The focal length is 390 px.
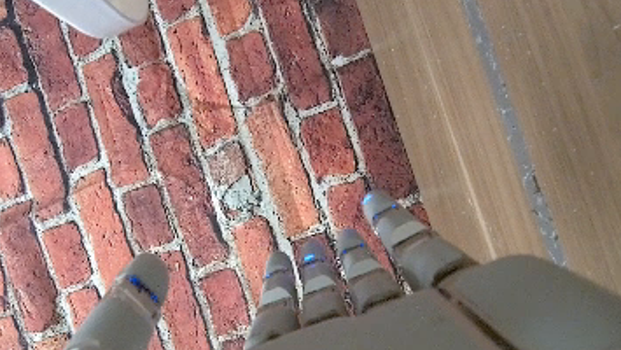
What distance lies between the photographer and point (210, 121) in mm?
549

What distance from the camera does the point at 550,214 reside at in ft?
0.829

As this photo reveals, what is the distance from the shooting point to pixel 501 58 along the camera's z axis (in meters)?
0.258

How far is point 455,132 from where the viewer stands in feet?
1.173

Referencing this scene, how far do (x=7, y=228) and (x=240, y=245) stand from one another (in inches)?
14.21

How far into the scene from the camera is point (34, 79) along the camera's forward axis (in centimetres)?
56.6

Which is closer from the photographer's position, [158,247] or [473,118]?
[473,118]

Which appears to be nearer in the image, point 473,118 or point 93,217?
point 473,118

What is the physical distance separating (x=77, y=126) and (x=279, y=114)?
30.3 cm

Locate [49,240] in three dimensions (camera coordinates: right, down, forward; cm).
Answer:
(-39.1, 9.0, 53.5)

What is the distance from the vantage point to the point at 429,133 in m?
0.426

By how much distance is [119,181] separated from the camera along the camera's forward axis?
542 mm

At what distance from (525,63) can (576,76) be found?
1.50 inches

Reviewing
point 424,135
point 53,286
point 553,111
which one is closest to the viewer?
point 553,111

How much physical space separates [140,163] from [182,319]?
0.715ft

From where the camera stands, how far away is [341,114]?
1.789ft

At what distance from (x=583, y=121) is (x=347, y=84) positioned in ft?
1.190

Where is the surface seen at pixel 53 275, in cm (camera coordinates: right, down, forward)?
(-38.6, 13.8, 53.1)

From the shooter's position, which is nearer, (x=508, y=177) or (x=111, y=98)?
(x=508, y=177)

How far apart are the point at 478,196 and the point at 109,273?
1.603 feet

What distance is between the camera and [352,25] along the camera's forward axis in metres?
0.557

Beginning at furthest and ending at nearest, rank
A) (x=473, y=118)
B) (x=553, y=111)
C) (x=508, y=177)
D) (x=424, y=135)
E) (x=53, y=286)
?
(x=53, y=286) > (x=424, y=135) > (x=473, y=118) > (x=508, y=177) > (x=553, y=111)

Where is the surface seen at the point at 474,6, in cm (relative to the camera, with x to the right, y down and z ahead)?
(10.0, -9.4, 26.9)
